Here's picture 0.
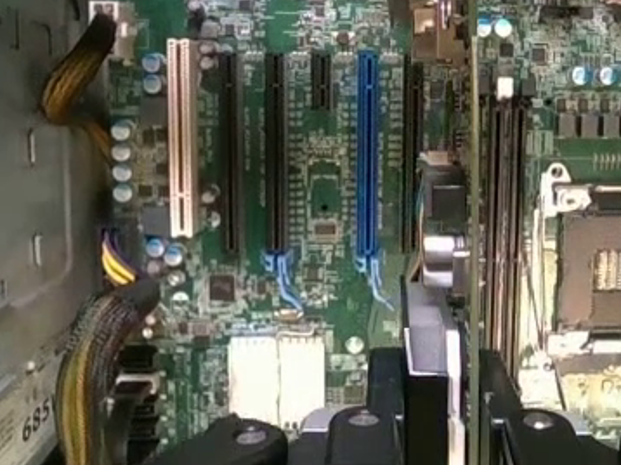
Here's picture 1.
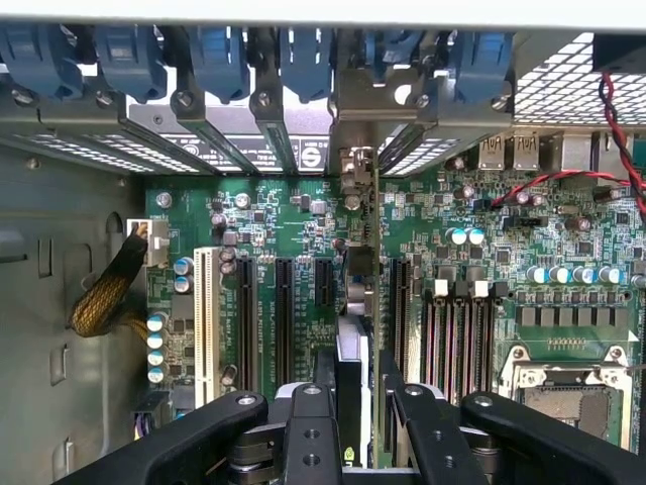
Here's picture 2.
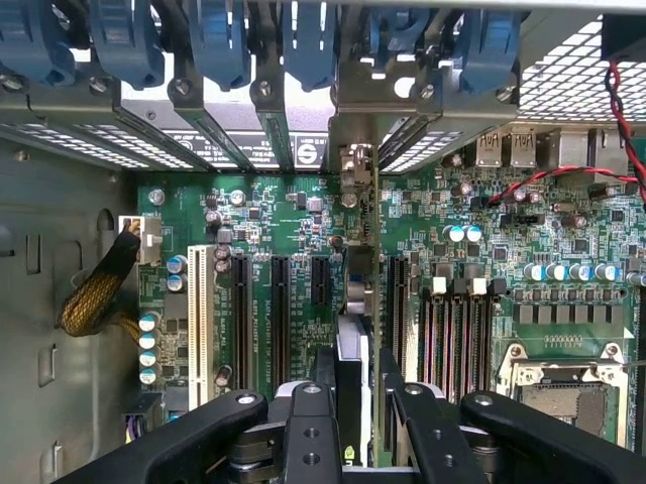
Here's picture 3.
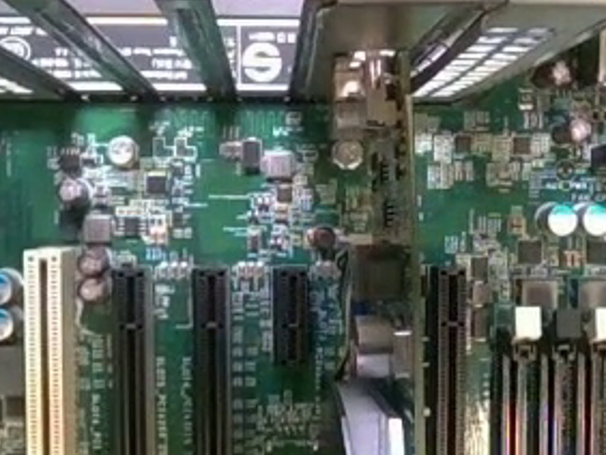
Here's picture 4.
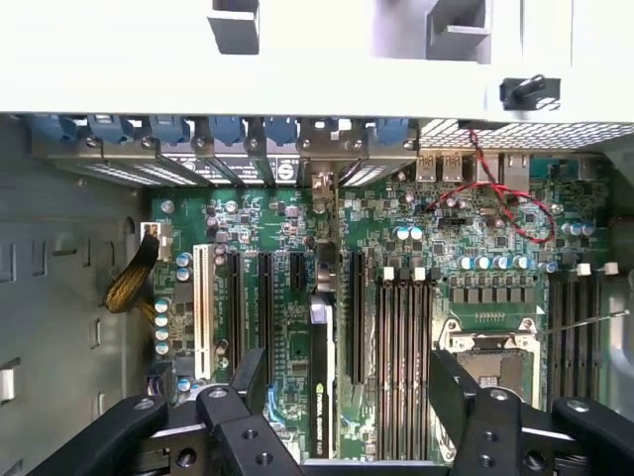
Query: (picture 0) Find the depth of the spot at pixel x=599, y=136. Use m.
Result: Approximately 0.296 m.
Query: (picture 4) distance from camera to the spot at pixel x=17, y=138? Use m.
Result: Approximately 0.140 m.
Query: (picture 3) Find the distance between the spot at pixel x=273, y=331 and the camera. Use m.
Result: Approximately 0.218 m.
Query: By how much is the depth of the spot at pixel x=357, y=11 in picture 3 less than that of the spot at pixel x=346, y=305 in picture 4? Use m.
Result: 0.145 m.
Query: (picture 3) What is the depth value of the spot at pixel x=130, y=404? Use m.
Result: Approximately 0.218 m.
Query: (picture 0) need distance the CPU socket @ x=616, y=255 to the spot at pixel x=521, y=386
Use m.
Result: Approximately 0.076 m.
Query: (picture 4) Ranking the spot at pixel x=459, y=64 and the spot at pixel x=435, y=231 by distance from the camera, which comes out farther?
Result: The spot at pixel x=435, y=231.
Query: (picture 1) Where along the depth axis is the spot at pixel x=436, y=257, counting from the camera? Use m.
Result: Approximately 0.215 m.
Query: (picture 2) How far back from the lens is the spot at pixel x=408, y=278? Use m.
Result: Approximately 0.210 m.
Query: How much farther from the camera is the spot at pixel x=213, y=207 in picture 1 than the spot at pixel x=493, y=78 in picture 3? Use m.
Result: 0.029 m.
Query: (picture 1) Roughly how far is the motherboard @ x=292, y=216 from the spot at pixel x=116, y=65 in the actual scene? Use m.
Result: Approximately 0.130 m.
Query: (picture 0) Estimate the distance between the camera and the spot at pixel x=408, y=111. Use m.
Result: Approximately 0.299 m.
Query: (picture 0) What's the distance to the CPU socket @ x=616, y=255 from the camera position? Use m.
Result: Approximately 0.309 m.
